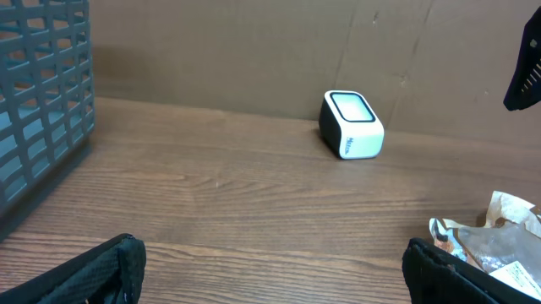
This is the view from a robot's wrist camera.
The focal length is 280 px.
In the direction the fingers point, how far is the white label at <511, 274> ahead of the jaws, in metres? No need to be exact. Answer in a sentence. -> The fingertips would come level with the white label at <511, 274> after a forward move of 0.12 m.
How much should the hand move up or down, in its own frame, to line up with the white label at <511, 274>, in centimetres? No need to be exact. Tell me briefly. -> You'd move 15 cm down.
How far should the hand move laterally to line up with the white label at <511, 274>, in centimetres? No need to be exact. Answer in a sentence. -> Centering the tool tip on the white label at <511, 274> calls for a sideways translation of 23 cm to the right.
